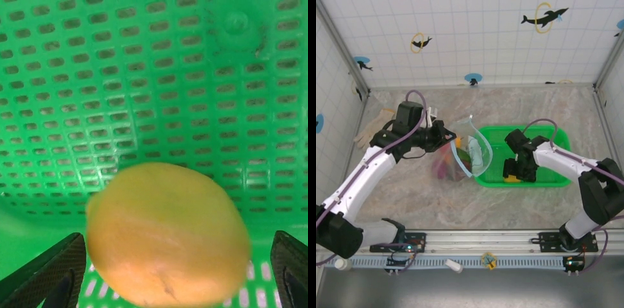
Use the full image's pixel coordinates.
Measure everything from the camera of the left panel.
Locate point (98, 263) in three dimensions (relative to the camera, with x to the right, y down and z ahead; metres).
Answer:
(-0.020, 0.041, 0.094)

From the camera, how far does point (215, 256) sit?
0.085 m

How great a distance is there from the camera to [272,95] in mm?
96

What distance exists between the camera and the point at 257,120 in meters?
0.101

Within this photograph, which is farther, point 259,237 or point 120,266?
point 259,237

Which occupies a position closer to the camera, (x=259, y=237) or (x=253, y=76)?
(x=253, y=76)

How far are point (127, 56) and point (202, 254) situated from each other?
0.269 ft

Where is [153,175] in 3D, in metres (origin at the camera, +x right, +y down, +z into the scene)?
(0.000, 0.008, 0.099)

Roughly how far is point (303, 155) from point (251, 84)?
38mm

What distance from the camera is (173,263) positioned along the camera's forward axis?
0.279 ft

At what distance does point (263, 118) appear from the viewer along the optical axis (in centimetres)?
10.0

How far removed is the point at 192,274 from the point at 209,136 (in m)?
0.055

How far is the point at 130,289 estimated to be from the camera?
9.1 cm

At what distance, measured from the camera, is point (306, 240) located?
0.380 ft

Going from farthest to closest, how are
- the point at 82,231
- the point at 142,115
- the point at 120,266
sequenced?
the point at 82,231
the point at 142,115
the point at 120,266

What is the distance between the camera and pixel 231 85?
0.322 feet

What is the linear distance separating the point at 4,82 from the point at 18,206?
74 mm
